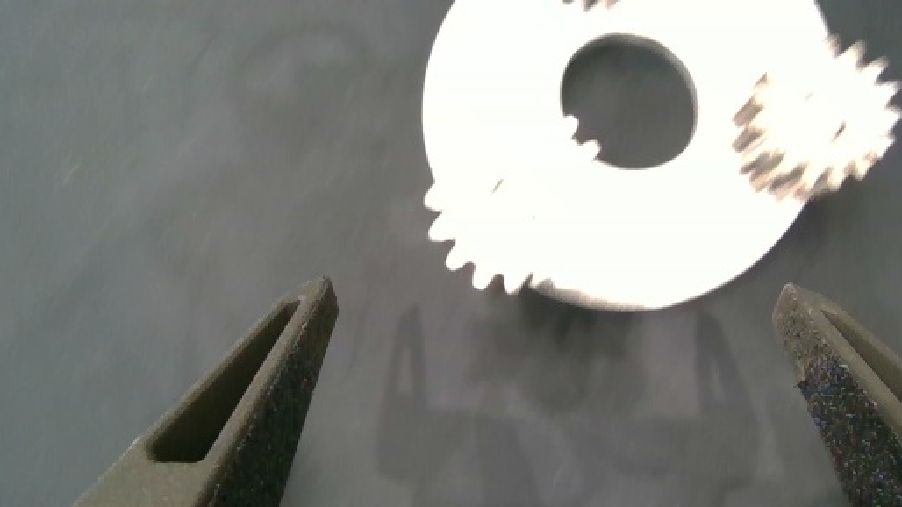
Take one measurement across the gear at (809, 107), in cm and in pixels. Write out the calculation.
Physical span: about 3.8 cm
Edge pixels: (786, 66), (849, 176)
Span in the image = sqrt((849 - 786)^2 + (176 - 66)^2) = 127 px
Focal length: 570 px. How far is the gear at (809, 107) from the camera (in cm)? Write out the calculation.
Depth = focal length * physical span / span in the image = 570 * 3.8 / 127 = 17.1 cm
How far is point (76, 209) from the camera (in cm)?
20.9
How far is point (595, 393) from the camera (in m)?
0.206
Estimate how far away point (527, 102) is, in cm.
19.6
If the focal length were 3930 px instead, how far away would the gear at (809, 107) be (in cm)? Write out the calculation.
Depth = focal length * physical span / span in the image = 3930 * 3.8 / 127 = 117.6 cm
